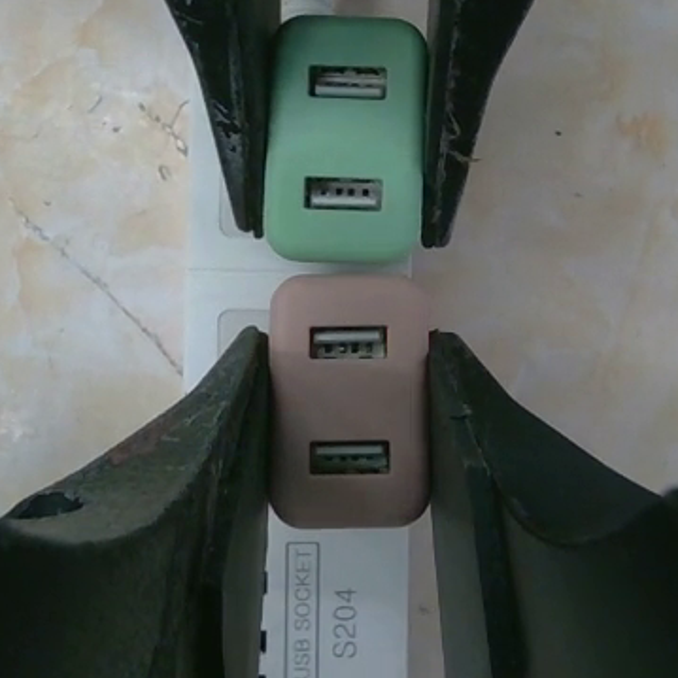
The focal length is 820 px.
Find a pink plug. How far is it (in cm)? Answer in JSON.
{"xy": [352, 410], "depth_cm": 12.8}
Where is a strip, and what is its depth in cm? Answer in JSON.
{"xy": [220, 284], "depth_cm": 20.4}
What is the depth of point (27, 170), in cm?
20.3
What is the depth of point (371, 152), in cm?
13.1
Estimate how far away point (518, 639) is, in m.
0.065
